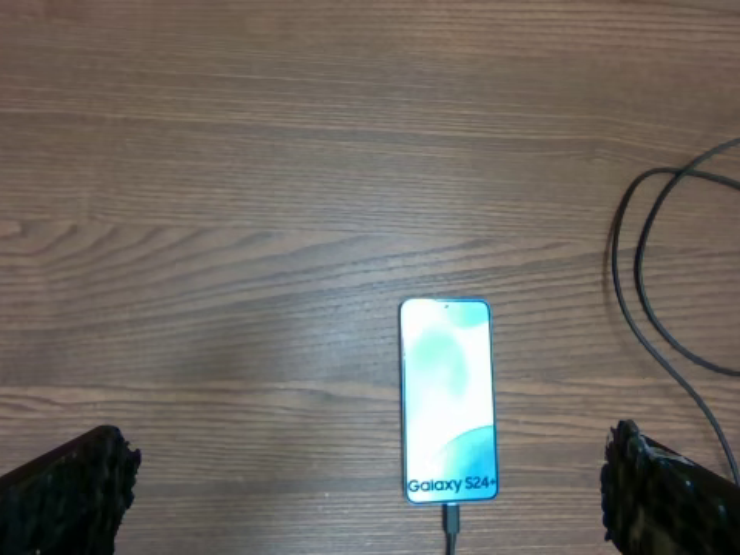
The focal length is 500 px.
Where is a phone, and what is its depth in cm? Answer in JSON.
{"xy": [446, 324], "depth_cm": 40.8}
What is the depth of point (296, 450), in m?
0.382
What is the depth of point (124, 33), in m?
0.415
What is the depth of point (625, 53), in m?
0.493
